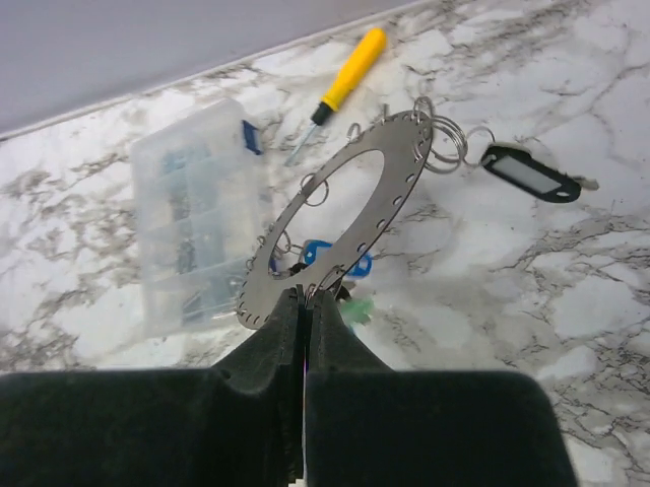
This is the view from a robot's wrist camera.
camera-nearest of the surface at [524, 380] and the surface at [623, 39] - The surface at [524, 380].
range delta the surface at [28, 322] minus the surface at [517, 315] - 21.2 centimetres.
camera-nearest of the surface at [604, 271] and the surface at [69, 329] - The surface at [604, 271].
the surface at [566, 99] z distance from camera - 29.8 centimetres.
